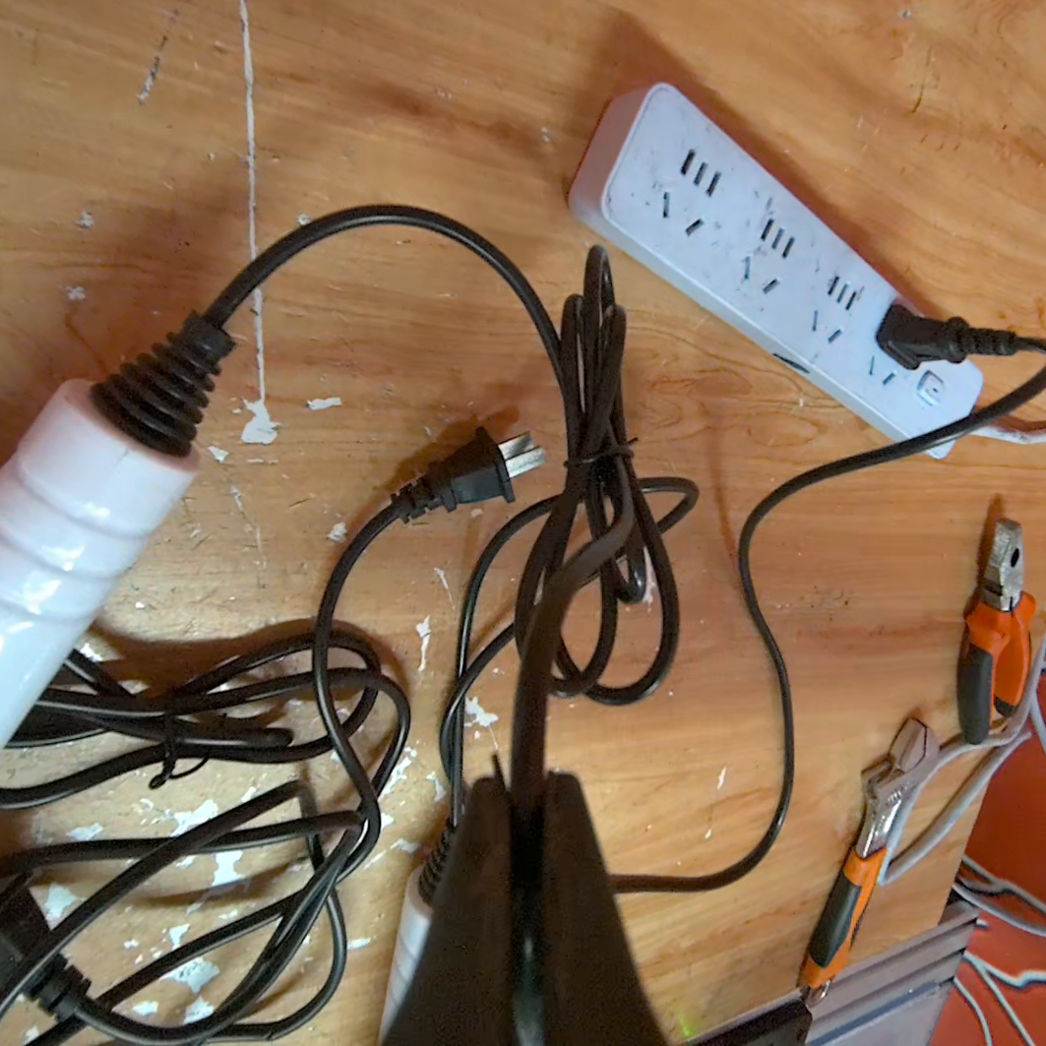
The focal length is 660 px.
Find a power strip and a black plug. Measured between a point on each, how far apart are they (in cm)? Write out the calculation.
Power strip: pixel (672, 191), depth ≈ 21.9 cm
Black plug: pixel (915, 338), depth ≈ 26.8 cm
Difference in the image plane ≈ 11.6 cm
Depth difference = 26.8 - 21.9 = 4.9 cm
Distance = √(difference in the image plane² + depth difference²) = √(11.6² + 4.9²) = 12.6 cm
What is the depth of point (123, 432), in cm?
14.5
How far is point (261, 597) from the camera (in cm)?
22.2
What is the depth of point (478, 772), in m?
0.283
